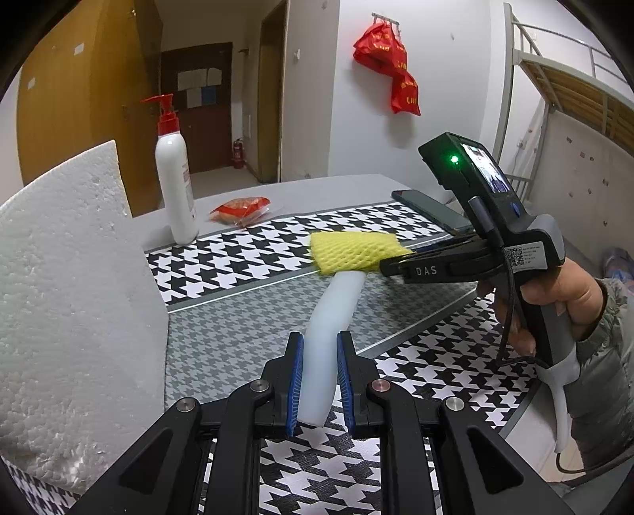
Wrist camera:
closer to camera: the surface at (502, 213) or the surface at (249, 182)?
surface at (502, 213)
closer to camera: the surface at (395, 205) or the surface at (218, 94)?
surface at (395, 205)
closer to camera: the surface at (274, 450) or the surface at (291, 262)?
surface at (274, 450)
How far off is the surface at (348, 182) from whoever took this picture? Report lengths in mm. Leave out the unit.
495
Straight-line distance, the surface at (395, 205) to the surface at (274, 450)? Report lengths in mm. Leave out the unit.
415
